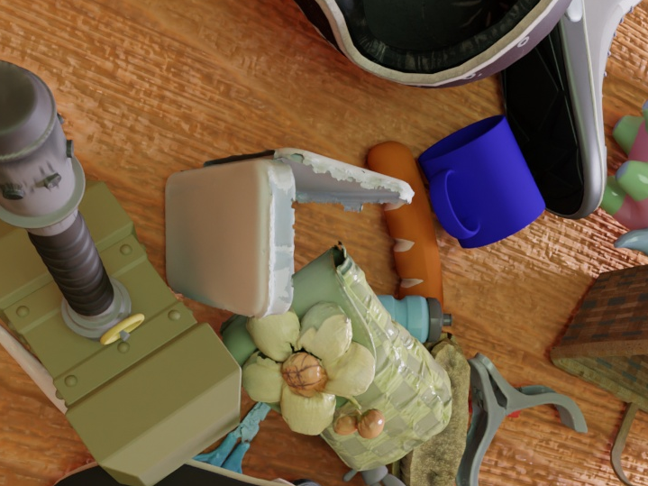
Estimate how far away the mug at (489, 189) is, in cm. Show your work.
Opposite edges: (454, 131), (504, 239)
Actual size ≈ 9.8 cm
Size in pixels = √((504 − 454)² + (239 − 131)²) = 119 px
Focal length ≈ 830 px
Depth = focal length × actual size ÷ size in pixels = 830 × 9.8 ÷ 119 = 68.4 cm
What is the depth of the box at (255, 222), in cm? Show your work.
Opposite edges: (164, 200), (411, 200)
Actual size ≈ 16.6 cm
Size in pixels = 411 − 164 = 247 px
Depth = focal length × actual size ÷ size in pixels = 830 × 16.6 ÷ 247 = 55.8 cm
